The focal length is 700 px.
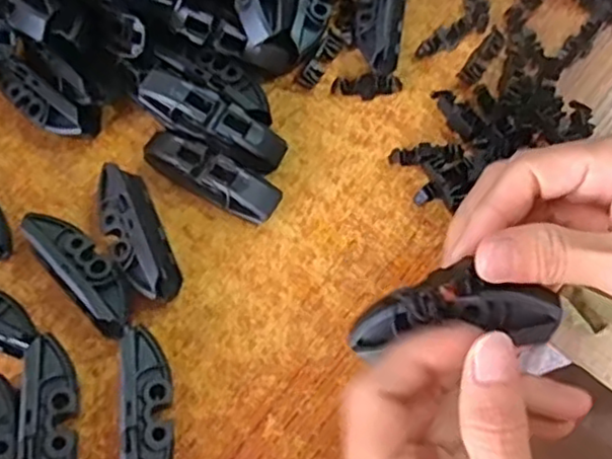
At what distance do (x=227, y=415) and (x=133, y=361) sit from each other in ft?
0.15

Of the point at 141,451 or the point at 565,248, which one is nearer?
the point at 565,248

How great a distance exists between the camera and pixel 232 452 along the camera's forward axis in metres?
0.30

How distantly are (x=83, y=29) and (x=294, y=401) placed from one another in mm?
209

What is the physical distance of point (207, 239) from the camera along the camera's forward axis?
13.28 inches

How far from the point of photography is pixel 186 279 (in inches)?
13.05

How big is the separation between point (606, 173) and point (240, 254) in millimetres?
172

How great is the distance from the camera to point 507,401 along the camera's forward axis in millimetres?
201

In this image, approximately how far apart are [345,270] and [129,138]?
0.13 m

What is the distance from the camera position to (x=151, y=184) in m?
0.35

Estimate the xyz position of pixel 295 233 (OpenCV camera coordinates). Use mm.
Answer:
(-4, 1, 332)

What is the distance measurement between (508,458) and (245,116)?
0.20 m

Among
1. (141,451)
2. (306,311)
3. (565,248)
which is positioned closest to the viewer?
(565,248)

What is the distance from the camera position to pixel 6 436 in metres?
0.30

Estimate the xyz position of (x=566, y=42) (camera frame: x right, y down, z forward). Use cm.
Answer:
(13.4, -9.6, 34.1)

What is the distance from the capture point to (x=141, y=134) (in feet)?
1.19

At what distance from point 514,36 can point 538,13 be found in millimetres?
21

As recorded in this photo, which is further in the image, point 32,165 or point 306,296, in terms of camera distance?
point 32,165

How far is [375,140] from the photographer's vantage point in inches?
13.53

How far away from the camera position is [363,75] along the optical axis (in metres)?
0.35

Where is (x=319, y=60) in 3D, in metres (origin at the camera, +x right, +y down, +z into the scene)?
(0.007, -0.090, 0.362)

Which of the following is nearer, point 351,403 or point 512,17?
point 351,403

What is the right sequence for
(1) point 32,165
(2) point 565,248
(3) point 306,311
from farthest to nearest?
(1) point 32,165 > (3) point 306,311 > (2) point 565,248
